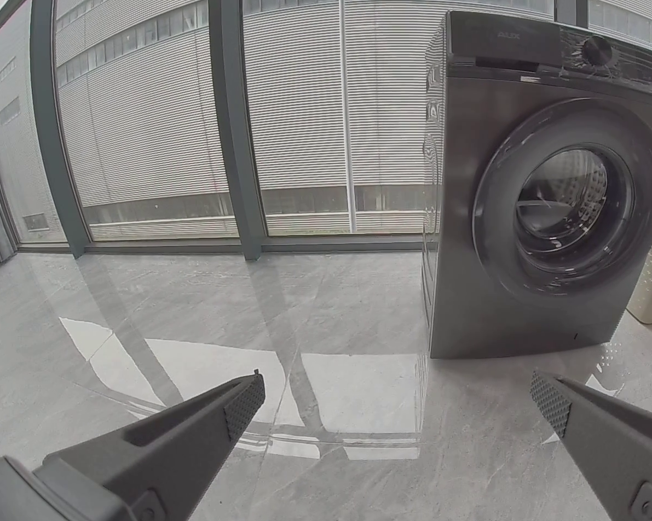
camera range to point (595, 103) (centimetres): 32.7
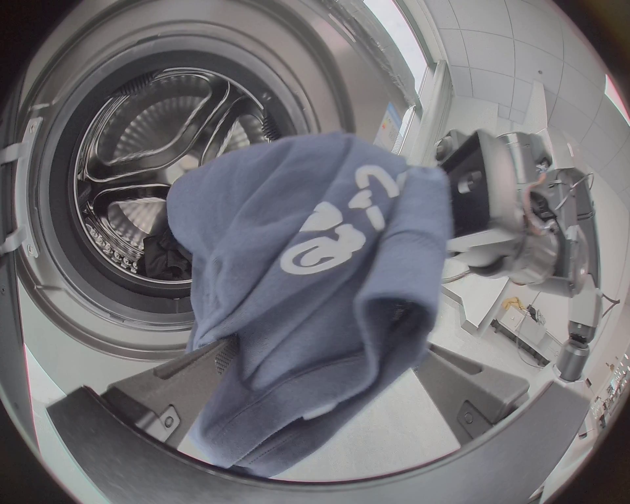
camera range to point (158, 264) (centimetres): 23.4
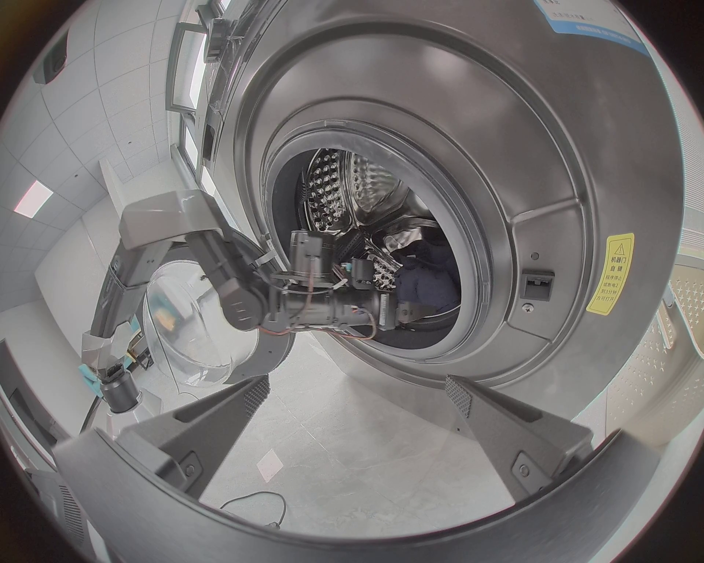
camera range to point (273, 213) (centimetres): 25.5
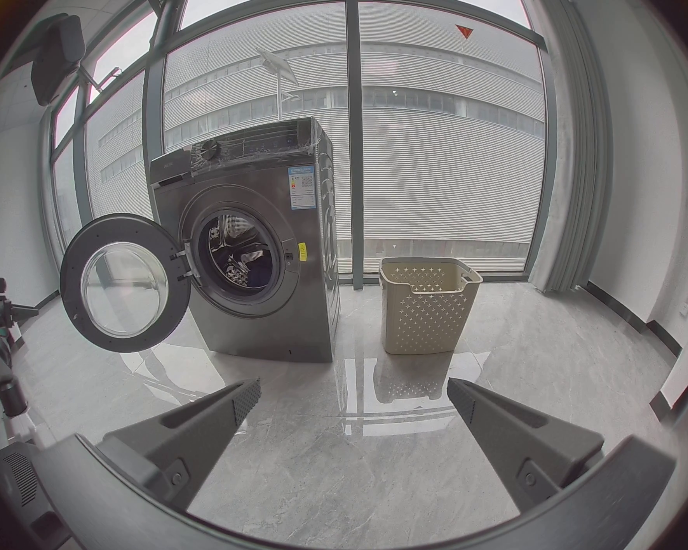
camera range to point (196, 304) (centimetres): 68.6
